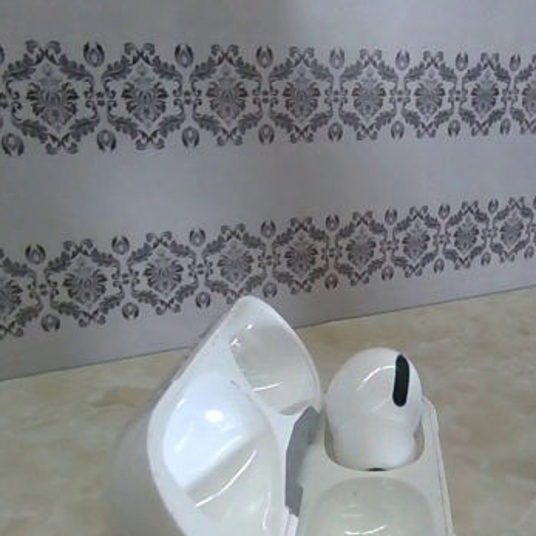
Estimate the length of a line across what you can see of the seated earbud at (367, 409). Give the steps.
Actual span ~ 1.5 cm
Opposite edges: (325, 409), (422, 409)
Span in the image = 422 - 325 = 97 px
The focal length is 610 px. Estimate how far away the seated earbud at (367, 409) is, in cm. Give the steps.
Depth = focal length * actual span / span in the image = 610 * 1.5 / 97 = 9.4 cm
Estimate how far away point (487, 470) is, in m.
0.411
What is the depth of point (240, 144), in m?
0.473
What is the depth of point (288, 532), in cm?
6.8
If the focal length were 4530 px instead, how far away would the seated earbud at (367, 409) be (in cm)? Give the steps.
Depth = focal length * actual span / span in the image = 4530 * 1.5 / 97 = 70.1 cm
